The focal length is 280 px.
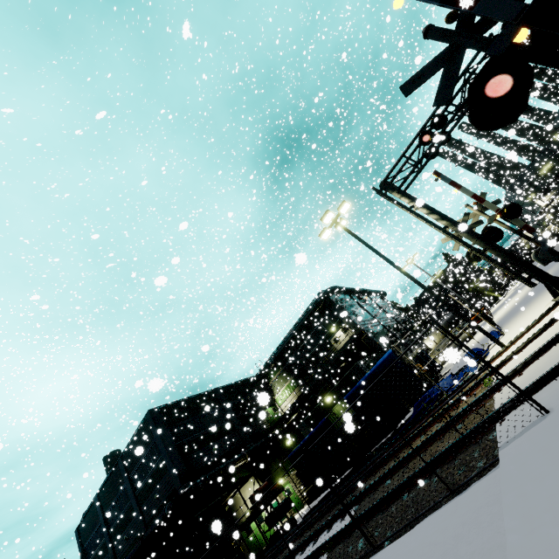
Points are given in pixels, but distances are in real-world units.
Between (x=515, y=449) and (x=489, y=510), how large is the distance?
93 cm

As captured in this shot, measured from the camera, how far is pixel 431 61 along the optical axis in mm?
4816

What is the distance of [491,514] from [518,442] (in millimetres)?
1124

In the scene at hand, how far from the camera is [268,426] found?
112ft

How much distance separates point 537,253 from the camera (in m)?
11.9

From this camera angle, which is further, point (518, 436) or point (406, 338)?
point (406, 338)

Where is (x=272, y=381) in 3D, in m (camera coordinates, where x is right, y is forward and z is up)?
(-1.01, 38.03, -13.85)

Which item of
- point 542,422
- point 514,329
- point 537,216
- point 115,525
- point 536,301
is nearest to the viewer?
point 542,422

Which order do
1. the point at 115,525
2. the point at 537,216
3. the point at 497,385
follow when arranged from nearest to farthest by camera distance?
the point at 497,385 < the point at 115,525 < the point at 537,216

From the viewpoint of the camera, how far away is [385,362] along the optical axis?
14.4m

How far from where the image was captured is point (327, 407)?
2512 cm

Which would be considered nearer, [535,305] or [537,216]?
[535,305]

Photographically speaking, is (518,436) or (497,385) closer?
(518,436)

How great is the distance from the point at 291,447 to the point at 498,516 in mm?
26997

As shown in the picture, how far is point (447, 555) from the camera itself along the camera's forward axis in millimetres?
3830

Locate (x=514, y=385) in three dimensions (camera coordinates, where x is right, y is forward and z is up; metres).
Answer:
(3.73, 4.43, -1.68)

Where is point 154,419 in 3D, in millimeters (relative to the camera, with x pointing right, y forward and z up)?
(-12073, 26922, -13503)

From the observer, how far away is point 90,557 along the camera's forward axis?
33375 mm

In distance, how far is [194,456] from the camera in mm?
26453

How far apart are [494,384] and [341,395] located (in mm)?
18880

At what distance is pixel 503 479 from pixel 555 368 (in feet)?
8.57

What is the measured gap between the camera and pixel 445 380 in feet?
47.4

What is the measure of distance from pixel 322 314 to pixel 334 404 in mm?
12085
